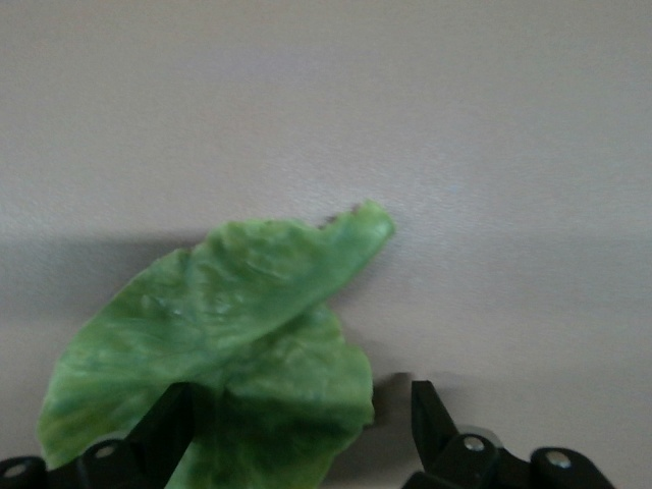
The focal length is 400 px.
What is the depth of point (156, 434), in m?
0.119
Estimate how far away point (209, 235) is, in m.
0.141
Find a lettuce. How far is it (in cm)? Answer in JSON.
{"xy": [227, 316], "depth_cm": 13.9}
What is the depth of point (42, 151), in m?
0.145
